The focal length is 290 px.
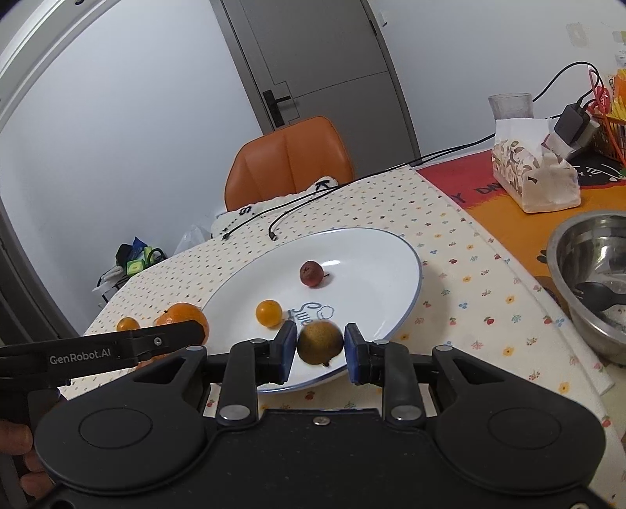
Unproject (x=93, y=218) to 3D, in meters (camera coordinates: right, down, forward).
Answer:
(-1.747, -0.305, 1.710)

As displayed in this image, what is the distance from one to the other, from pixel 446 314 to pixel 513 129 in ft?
0.957

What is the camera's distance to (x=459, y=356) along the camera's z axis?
8.0cm

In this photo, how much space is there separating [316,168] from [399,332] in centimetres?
76.1

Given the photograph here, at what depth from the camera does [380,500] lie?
3.4cm

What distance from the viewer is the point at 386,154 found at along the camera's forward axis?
1.728 meters

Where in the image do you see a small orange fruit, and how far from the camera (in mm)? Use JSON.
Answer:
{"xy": [269, 313], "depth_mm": 255}

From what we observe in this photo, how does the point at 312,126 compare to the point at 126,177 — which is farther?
the point at 126,177

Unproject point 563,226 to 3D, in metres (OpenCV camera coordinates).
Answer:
(0.184, -0.024, 0.164)

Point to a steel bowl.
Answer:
(587, 274)

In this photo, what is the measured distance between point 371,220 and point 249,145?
75.4 centimetres

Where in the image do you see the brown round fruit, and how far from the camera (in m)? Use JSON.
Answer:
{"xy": [319, 343], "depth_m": 0.124}

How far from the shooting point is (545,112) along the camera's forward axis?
1.793 ft

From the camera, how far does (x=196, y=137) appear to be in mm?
1580

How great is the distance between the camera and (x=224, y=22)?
1243mm

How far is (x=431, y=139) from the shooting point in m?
1.450

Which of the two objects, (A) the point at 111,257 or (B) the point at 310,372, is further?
(A) the point at 111,257

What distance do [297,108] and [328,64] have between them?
336 mm

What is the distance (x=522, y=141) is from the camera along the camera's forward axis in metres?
0.282

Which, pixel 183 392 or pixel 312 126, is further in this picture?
pixel 312 126
